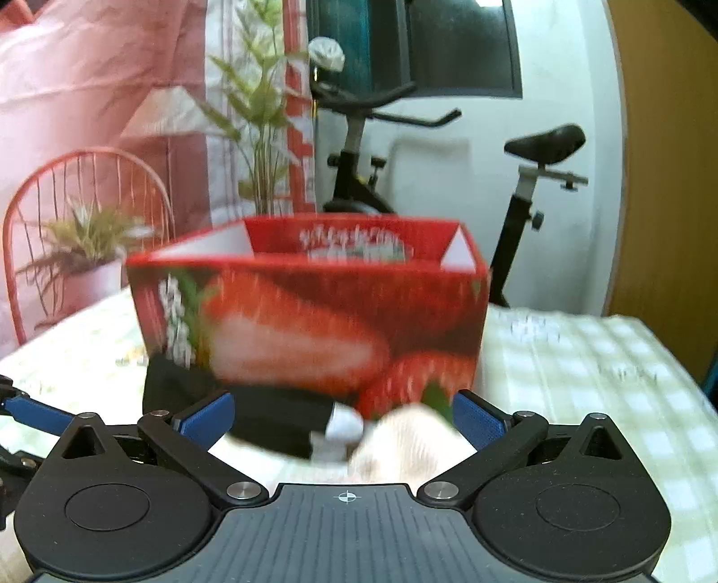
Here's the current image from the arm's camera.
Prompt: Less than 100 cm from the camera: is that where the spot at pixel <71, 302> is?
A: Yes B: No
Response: A

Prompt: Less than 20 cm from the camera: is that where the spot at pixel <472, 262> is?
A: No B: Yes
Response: A

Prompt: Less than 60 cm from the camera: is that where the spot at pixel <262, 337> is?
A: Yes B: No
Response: A

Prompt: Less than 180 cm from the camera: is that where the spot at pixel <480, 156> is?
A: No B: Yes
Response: B

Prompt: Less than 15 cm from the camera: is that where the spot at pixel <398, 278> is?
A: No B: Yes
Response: A

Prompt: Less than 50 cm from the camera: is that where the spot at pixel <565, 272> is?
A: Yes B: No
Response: B

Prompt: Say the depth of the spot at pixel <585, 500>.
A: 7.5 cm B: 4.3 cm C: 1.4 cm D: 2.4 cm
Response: B

